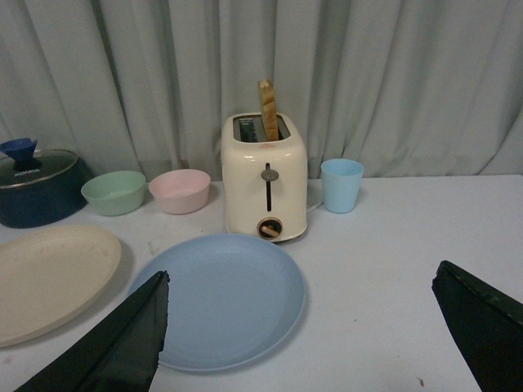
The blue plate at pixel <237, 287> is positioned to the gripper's left.
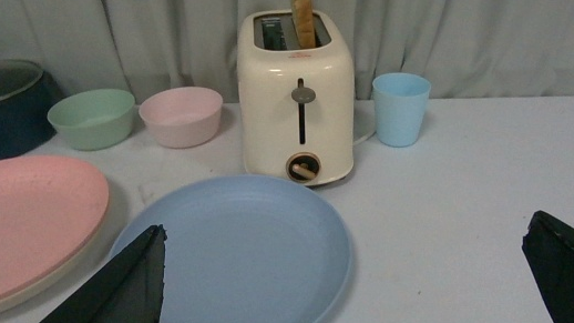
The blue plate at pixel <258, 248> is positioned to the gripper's left.
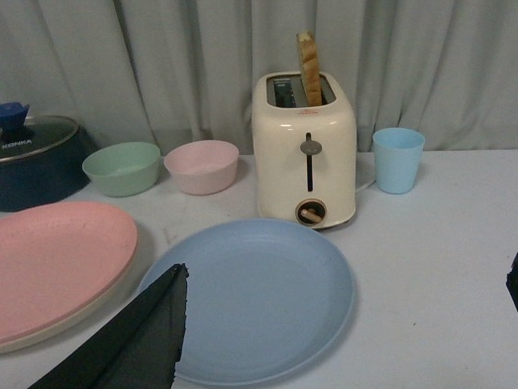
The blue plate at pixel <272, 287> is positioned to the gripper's left.
